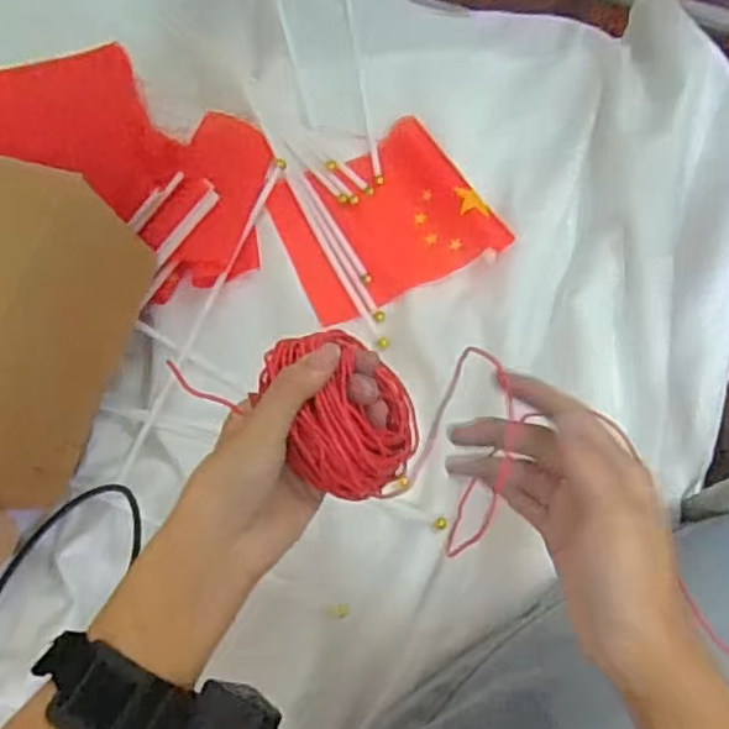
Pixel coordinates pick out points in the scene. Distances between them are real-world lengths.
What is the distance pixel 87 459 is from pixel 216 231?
195 millimetres

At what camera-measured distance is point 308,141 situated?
61.5 cm

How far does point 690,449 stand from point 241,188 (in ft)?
1.280

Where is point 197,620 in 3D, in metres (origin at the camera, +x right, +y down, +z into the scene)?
(-0.075, 0.115, 0.337)

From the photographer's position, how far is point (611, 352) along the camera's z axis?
1.769 ft

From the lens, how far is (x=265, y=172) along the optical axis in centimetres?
59.8

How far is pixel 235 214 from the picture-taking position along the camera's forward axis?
580 mm

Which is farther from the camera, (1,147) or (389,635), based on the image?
(1,147)

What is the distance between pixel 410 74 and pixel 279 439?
412 mm

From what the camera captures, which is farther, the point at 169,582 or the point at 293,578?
the point at 293,578

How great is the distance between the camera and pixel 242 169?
59.8 centimetres

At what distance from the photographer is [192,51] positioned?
0.688 m

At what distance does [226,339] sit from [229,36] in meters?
0.321

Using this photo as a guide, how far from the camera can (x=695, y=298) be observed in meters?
0.556

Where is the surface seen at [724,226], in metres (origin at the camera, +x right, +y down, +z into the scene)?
(0.279, -0.107, 0.580)

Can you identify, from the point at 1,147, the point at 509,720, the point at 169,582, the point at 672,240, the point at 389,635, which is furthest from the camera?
the point at 1,147

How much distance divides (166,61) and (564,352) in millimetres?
443

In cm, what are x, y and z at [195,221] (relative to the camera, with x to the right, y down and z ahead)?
(-13.1, -11.1, 58.3)

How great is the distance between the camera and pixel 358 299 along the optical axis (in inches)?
22.59

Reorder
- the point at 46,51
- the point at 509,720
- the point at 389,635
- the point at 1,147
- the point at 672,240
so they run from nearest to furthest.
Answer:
the point at 509,720, the point at 389,635, the point at 672,240, the point at 1,147, the point at 46,51

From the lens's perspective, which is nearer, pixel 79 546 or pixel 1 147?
pixel 79 546

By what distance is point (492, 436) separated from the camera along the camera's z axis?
1.172ft

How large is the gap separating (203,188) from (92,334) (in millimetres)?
143
